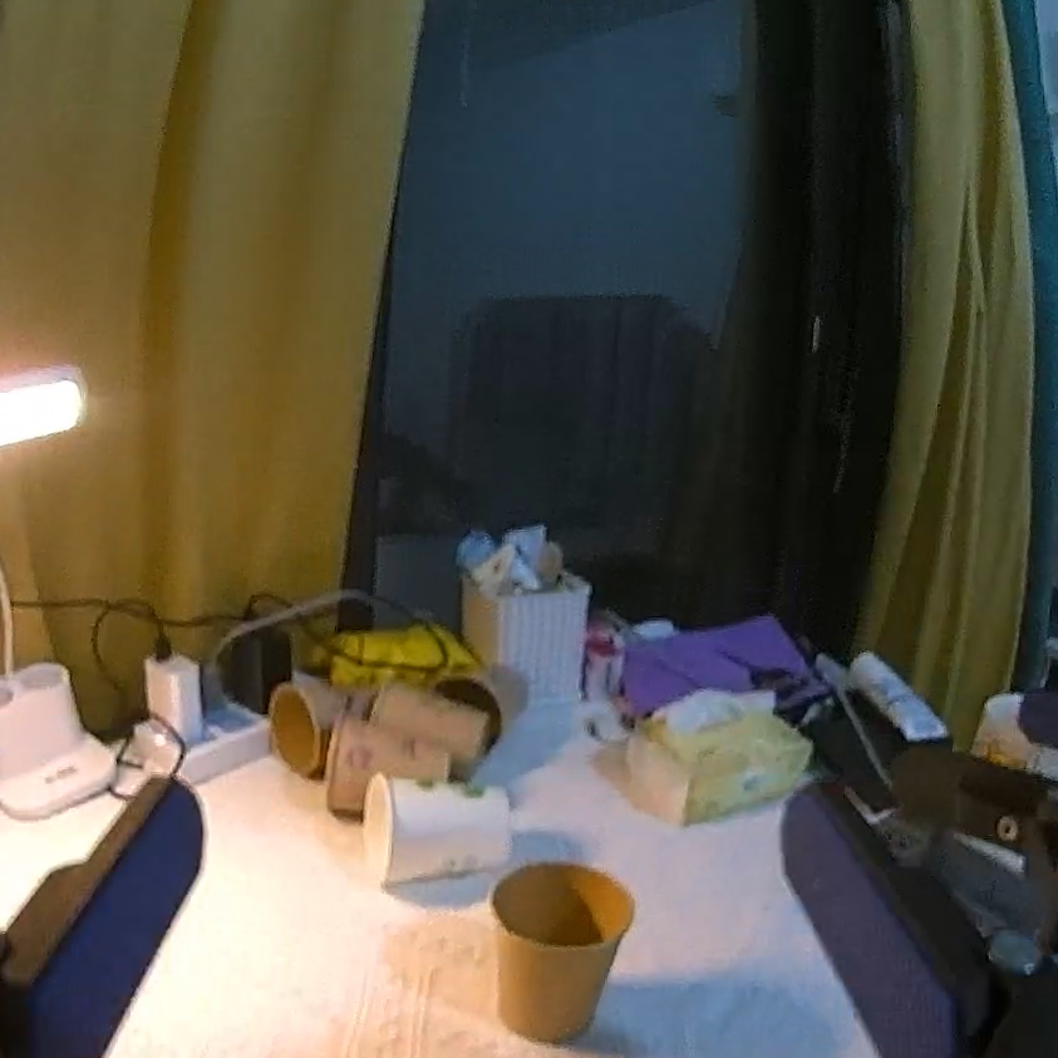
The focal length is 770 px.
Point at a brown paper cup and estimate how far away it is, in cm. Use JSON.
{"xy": [565, 918], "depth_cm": 37.7}
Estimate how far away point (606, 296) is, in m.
1.046
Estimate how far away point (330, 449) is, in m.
0.626
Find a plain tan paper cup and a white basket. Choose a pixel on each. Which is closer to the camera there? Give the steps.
Plain tan paper cup: at (461, 731), depth ≈ 58.2 cm
White basket: at (530, 634), depth ≈ 70.6 cm
Comparison: 58.2 < 70.6
Closer: plain tan paper cup
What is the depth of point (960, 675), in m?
1.098
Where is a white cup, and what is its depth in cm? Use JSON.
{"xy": [426, 826], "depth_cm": 44.7}
